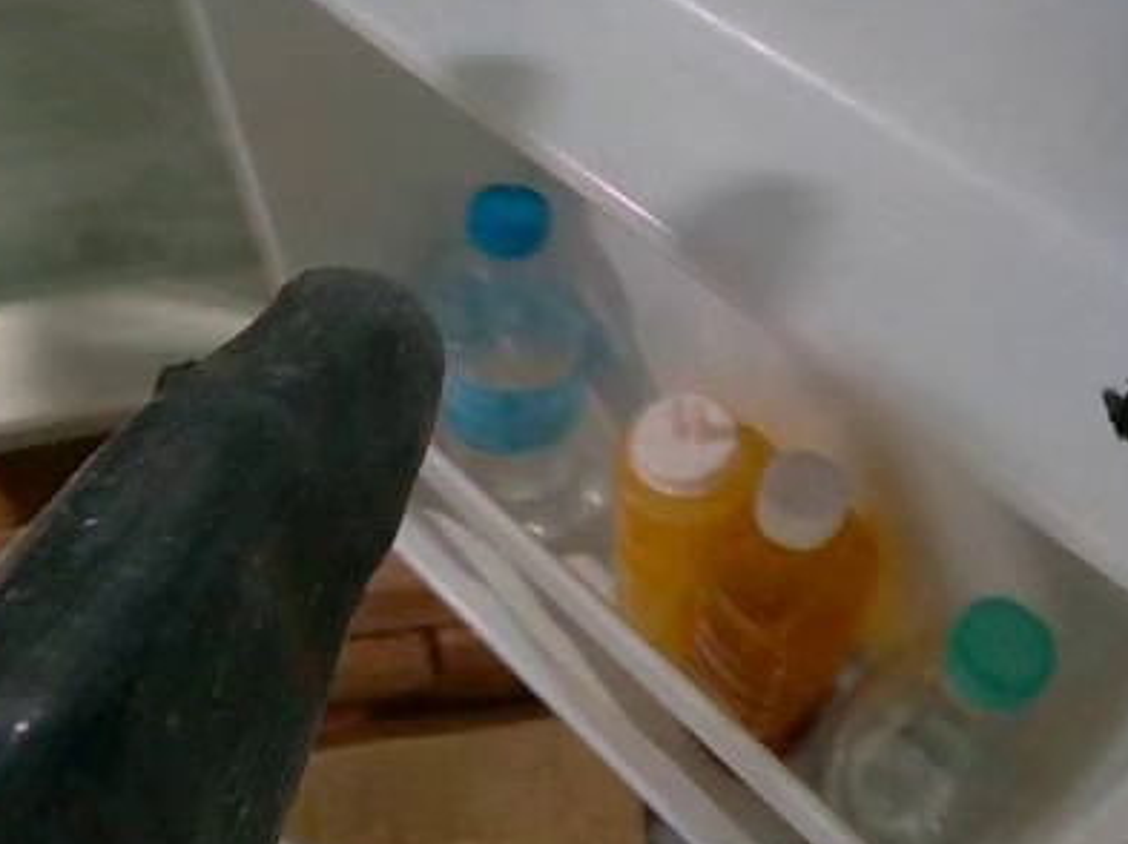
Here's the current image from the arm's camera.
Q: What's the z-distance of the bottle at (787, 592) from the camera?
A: Looks like 39.6 centimetres.
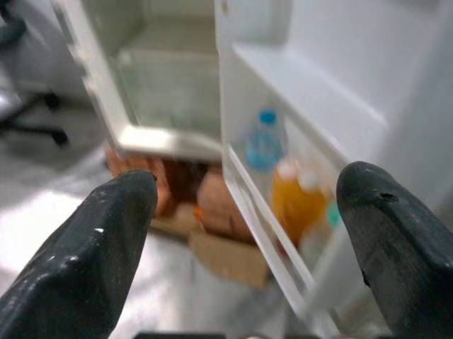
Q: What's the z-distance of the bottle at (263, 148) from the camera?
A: Looks like 52.6 centimetres.
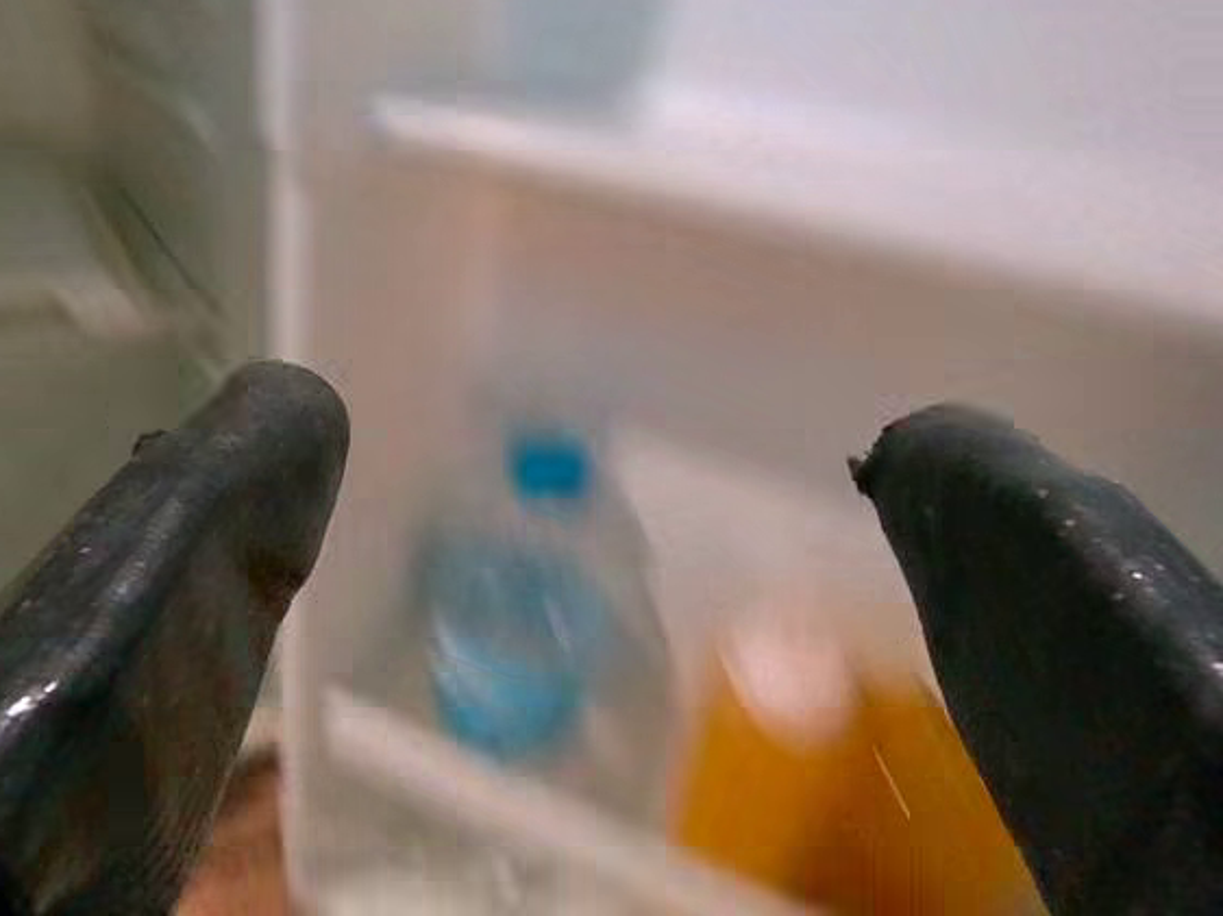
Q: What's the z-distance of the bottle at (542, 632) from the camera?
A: Looks like 29.3 centimetres.
